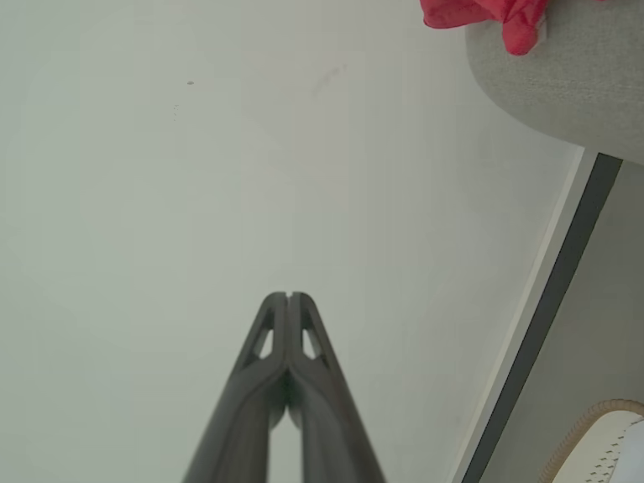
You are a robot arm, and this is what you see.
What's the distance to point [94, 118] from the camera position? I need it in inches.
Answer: Estimated at 19.6 in.
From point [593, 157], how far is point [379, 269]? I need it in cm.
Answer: Best guess: 32.5 cm.
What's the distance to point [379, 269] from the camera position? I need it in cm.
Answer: I'd estimate 62.1 cm.
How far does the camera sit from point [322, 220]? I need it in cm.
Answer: It's about 58.3 cm away.
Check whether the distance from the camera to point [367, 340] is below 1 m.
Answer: Yes
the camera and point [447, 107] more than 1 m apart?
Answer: No
